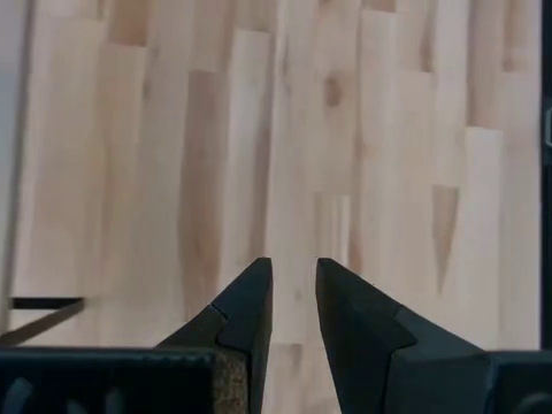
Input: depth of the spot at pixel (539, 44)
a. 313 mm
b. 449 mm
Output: b. 449 mm
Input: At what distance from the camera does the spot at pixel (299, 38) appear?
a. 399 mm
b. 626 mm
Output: a. 399 mm
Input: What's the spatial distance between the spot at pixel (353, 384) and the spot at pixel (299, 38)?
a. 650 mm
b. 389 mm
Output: b. 389 mm
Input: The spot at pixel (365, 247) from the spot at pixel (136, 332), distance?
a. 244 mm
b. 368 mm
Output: a. 244 mm
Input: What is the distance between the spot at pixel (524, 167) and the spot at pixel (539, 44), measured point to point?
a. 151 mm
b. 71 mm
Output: a. 151 mm
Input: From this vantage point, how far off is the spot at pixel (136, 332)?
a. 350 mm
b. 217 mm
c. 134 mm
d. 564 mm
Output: a. 350 mm
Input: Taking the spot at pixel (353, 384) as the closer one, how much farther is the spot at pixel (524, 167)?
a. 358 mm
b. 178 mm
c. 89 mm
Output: a. 358 mm
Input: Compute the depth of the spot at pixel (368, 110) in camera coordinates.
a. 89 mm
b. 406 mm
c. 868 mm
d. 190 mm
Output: b. 406 mm
